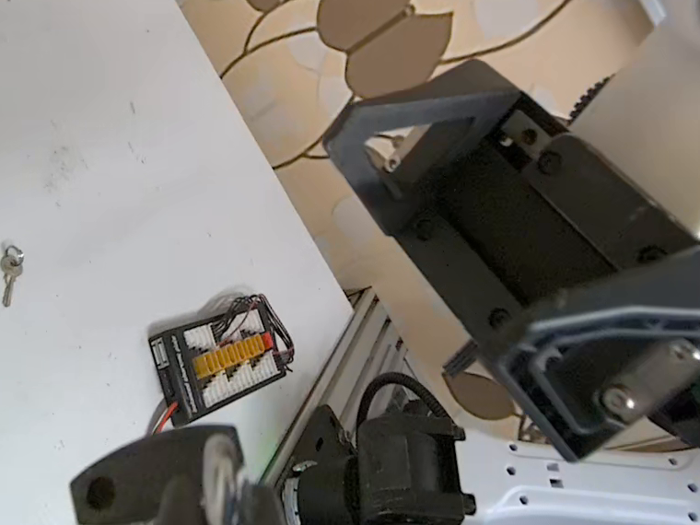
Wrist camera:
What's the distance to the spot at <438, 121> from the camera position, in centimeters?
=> I'd estimate 19.3 centimeters.
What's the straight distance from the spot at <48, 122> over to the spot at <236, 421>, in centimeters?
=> Around 28.2 centimeters.
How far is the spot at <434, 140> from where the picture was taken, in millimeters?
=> 214 millimeters.
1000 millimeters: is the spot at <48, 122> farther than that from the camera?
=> No
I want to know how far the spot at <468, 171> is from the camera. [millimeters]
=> Approximately 234 millimeters.
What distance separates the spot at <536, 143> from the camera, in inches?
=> 8.8 inches or so.
